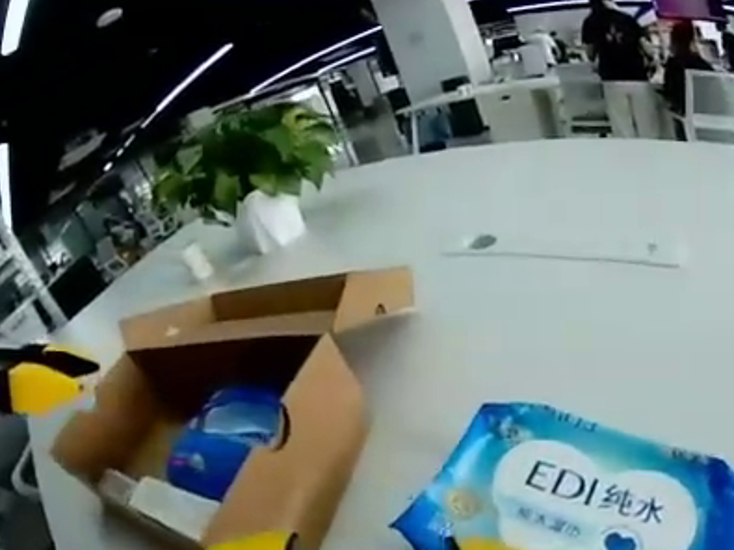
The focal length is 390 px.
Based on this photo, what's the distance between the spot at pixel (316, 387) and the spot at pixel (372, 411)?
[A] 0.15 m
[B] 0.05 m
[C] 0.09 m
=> C
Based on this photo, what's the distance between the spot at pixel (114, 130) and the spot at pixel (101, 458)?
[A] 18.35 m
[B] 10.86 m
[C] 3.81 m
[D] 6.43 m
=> D
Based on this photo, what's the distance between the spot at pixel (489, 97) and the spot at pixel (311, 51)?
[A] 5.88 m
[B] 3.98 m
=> B
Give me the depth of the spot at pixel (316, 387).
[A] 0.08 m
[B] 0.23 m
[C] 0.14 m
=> B
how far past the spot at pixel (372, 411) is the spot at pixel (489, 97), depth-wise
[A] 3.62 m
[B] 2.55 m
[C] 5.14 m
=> B
